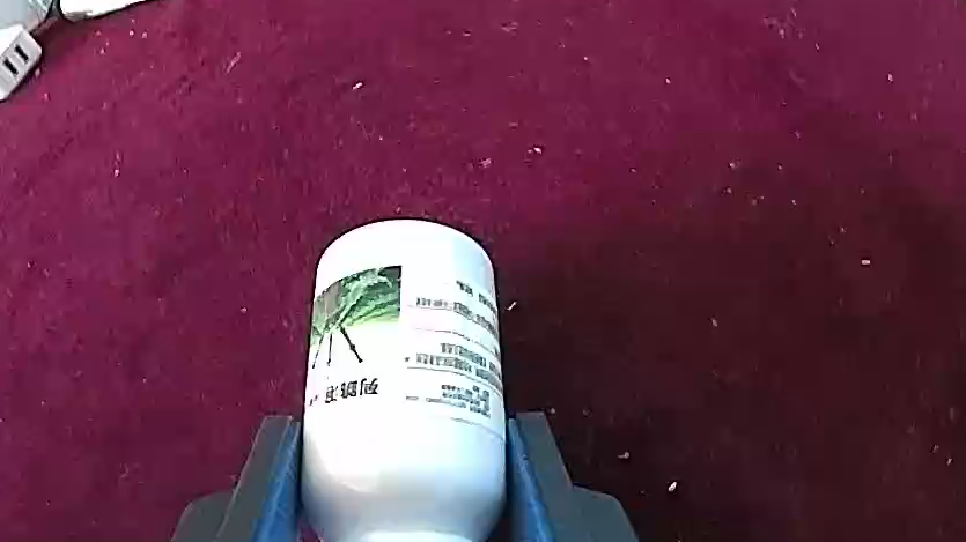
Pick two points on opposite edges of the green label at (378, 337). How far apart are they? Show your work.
True size: about 3.2 cm
Edge pixels: (310, 332), (499, 347)
Size in pixels = sqrt((499 - 310)^2 + (347 - 332)^2) = 190 px
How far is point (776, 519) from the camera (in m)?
0.097
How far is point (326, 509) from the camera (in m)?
0.101
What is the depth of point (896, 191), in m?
0.117
